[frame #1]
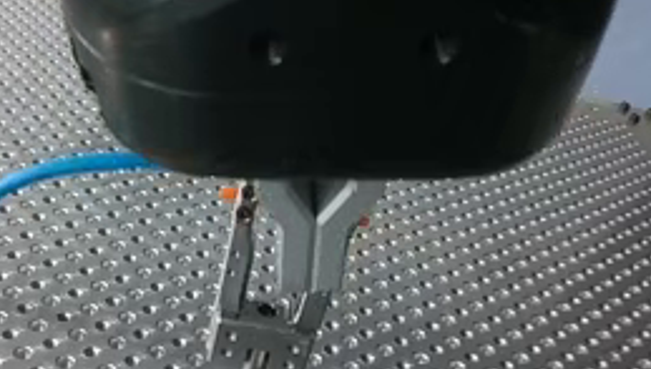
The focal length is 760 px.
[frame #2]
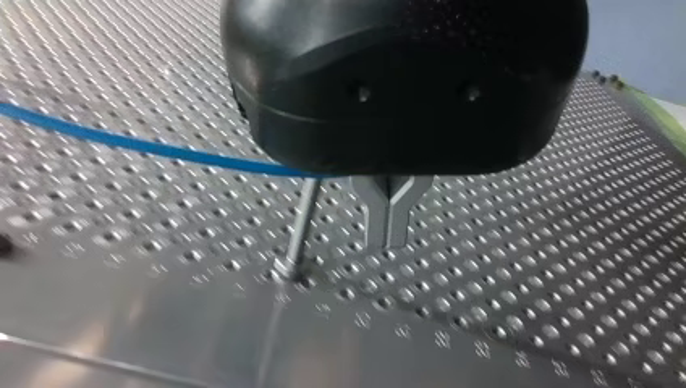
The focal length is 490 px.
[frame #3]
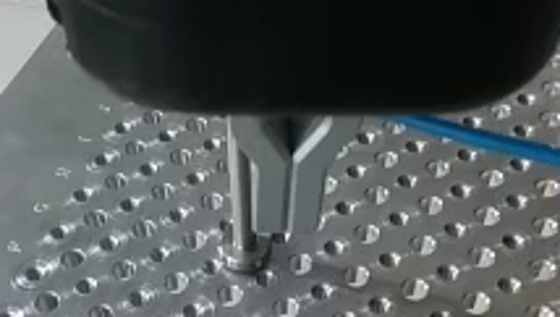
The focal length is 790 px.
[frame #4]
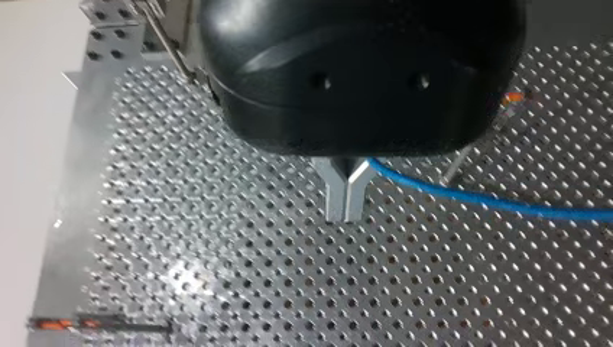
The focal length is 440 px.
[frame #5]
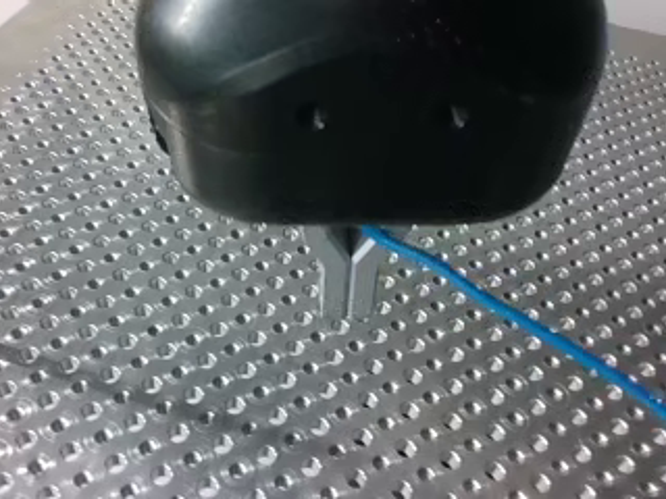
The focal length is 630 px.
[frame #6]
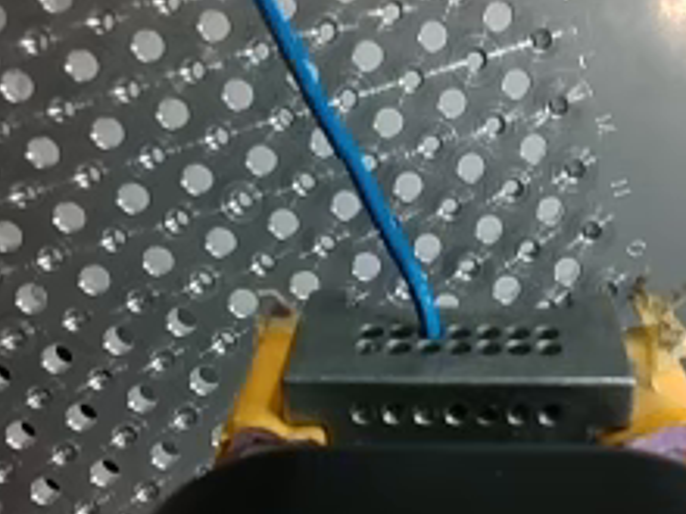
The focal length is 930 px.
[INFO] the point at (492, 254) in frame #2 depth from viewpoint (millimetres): 309
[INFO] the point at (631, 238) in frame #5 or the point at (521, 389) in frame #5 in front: point at (521, 389) in frame #5
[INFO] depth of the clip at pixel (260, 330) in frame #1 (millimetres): 223
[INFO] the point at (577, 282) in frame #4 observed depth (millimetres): 400
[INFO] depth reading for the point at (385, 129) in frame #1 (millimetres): 89
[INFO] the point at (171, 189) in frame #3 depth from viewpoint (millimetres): 312
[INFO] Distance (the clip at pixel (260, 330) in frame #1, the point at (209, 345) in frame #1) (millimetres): 18
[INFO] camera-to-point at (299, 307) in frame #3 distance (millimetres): 272
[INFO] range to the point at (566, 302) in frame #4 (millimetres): 395
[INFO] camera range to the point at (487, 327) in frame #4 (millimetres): 394
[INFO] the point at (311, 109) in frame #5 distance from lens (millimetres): 79
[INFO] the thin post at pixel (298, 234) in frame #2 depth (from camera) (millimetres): 240
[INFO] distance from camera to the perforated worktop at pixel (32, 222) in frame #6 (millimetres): 297
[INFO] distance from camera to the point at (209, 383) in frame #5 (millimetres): 296
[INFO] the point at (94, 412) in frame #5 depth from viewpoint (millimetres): 279
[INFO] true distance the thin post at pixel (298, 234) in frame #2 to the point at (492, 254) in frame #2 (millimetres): 135
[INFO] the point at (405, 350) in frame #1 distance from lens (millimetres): 425
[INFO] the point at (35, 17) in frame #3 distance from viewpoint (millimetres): 1587
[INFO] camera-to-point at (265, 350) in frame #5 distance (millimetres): 314
